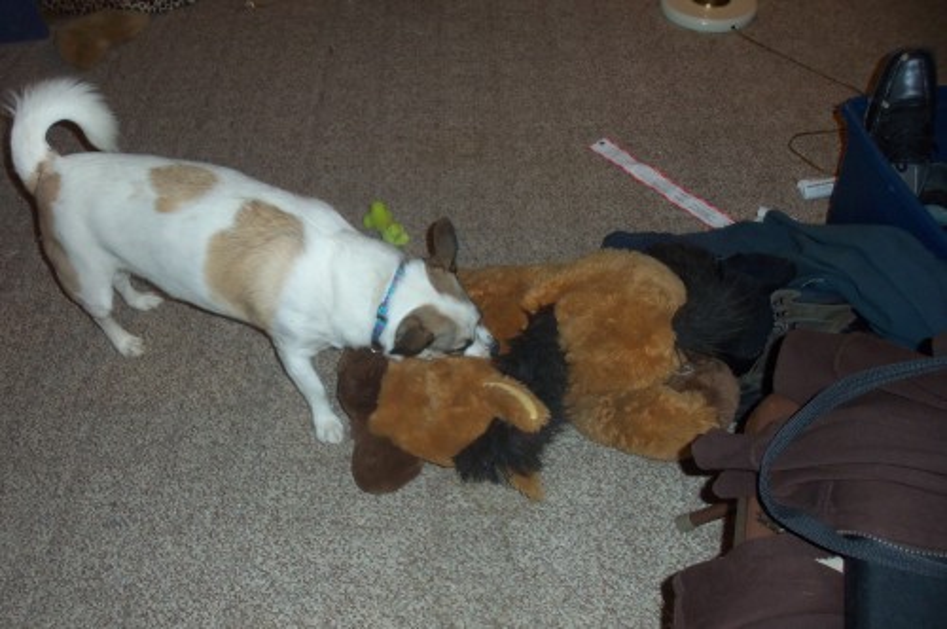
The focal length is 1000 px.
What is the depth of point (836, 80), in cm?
229.2
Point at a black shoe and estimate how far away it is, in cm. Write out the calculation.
Location: (904, 112)
Edge pixels: (904, 48), (915, 194)
Apparent size = √((915 - 904)² + (194 - 48)²) = 146 px
Actual size ≈ 26.0 cm
Distance = focal length · actual size / apparent size = 1000 · 26.0 / 146 = 178.1 cm
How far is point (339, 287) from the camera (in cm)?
145.7
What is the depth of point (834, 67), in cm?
232.9
